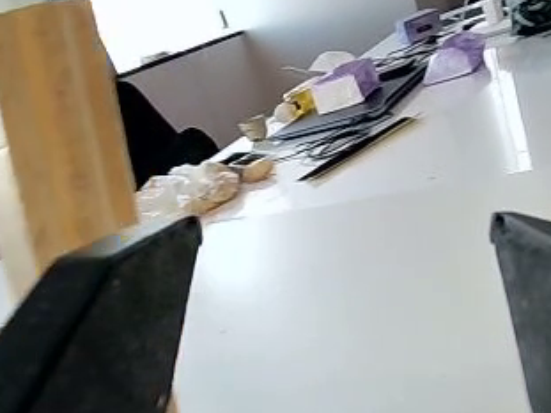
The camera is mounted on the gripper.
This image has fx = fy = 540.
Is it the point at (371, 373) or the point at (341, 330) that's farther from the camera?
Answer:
the point at (341, 330)
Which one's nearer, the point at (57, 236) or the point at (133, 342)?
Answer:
the point at (133, 342)
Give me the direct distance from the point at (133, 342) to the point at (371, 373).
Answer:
approx. 25.9 cm
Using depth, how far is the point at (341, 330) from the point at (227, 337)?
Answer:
approx. 10.1 cm
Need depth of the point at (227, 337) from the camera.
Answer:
approx. 42.9 cm
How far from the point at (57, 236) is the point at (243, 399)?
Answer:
approx. 22.3 cm
